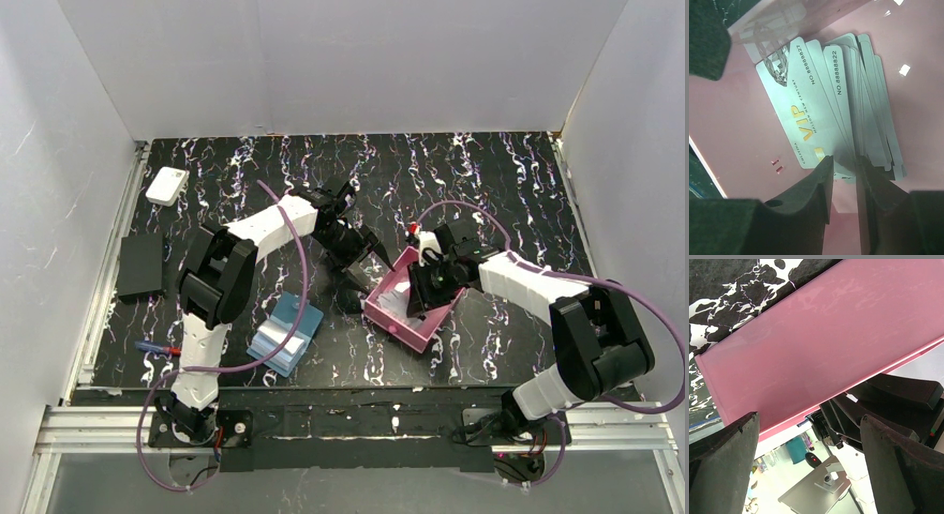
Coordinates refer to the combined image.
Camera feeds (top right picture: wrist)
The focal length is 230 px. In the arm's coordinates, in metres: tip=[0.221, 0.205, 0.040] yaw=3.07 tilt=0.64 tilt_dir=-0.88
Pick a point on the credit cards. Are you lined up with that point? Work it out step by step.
Credit cards: at (824, 101)
Spot straight below the gripper: (842, 149)
Offset right in the image ≈ -0.013 m
Offset up in the image ≈ 0.033 m
Image right, in the arm's axes = (cos(yaw), sin(yaw)) = (cos(3.07), sin(3.07)) = (-0.997, 0.072)
Image up, in the arm's axes = (-sin(yaw), cos(yaw)) = (-0.072, -0.997)
Move = offset right × image right + offset up × image up = -0.013 × (-0.997, 0.072) + 0.033 × (-0.072, -0.997) = (0.011, -0.034) m
Target = tip + move = (0.221, 0.205) + (0.011, -0.034) = (0.232, 0.171) m
Distance to move = √(0.011² + (-0.034)²) = 0.036 m
Lined up (within 0.02 m)? 0.036 ≥ 0.02, so no
